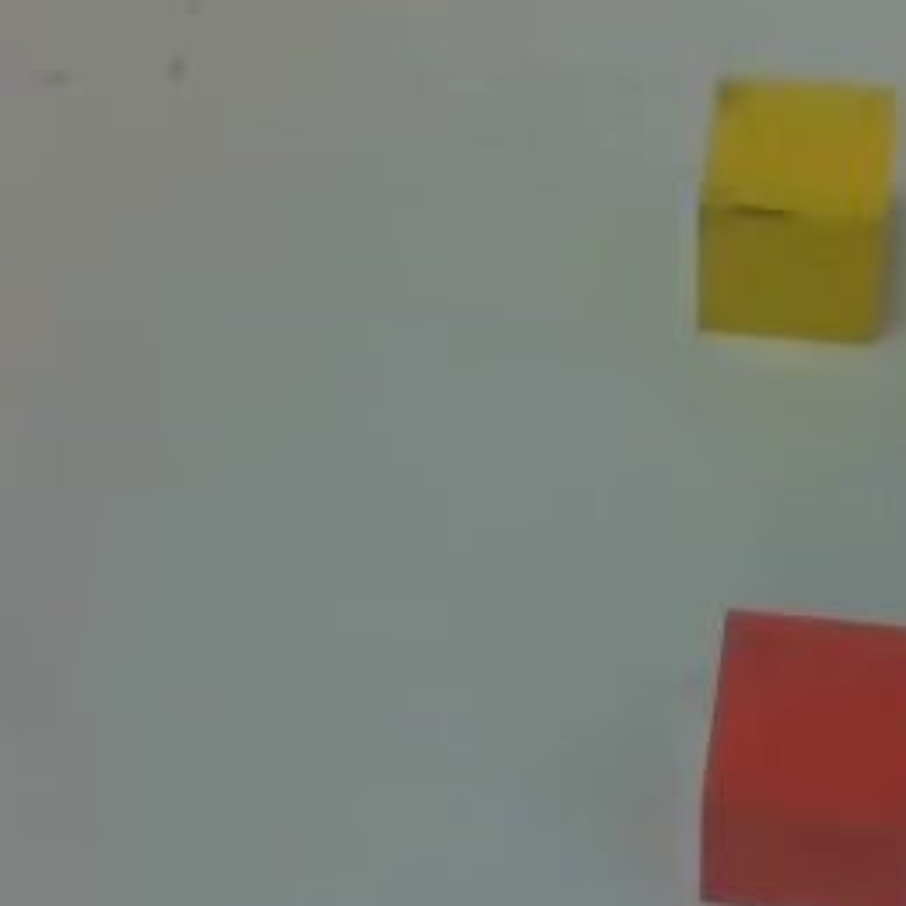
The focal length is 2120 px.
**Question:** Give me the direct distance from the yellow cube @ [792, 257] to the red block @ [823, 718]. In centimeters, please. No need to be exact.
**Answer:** 13

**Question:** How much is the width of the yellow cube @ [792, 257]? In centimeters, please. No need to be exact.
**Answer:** 4

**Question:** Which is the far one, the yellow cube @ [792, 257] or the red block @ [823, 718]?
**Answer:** yellow cube

